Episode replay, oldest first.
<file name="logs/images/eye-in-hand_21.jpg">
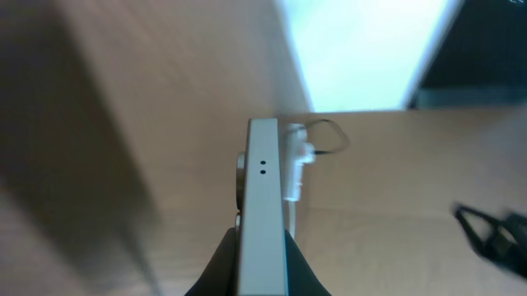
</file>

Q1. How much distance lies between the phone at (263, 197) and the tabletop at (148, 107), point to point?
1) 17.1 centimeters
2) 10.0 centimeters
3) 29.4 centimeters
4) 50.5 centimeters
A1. 1)

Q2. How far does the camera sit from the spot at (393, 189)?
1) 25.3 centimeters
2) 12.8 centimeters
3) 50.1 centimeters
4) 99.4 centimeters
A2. 4)

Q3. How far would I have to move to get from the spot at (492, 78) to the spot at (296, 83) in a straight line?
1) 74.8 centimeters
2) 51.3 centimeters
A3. 1)

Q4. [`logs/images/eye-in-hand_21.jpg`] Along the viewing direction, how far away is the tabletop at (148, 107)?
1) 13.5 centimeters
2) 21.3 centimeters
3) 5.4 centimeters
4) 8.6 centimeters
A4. 2)

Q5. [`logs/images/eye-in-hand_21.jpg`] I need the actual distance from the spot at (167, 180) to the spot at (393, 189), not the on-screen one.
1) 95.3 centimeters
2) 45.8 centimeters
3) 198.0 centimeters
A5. 1)

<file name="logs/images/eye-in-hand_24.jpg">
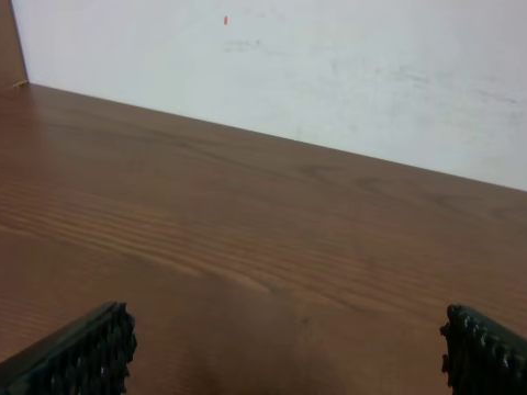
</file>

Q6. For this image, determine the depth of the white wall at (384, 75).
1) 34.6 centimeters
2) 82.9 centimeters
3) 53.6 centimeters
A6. 3)

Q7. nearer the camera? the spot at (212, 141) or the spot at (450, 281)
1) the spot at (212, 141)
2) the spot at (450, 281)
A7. 2)

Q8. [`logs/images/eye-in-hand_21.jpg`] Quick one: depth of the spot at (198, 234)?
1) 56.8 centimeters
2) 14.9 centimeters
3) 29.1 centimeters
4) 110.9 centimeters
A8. 3)

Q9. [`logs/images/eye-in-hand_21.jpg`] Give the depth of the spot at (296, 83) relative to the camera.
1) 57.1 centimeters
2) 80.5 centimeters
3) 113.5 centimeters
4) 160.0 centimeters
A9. 2)

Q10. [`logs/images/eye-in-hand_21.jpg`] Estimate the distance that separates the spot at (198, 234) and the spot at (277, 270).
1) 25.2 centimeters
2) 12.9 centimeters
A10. 1)

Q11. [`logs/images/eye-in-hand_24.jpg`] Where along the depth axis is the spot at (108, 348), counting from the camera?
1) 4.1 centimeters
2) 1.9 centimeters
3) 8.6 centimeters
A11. 3)

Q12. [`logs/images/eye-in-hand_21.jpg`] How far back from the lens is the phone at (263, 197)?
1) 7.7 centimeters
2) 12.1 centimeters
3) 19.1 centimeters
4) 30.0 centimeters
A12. 1)

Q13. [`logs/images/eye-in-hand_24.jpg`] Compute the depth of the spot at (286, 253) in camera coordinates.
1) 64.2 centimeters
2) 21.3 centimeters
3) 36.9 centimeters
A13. 3)

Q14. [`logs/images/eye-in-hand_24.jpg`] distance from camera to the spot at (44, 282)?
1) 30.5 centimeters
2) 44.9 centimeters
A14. 1)

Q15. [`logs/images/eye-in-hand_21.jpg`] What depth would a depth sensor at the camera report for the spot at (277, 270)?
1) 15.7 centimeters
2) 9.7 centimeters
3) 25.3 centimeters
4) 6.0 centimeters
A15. 4)

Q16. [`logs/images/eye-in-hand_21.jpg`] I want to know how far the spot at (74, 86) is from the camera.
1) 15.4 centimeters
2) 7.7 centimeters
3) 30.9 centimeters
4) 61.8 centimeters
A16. 1)

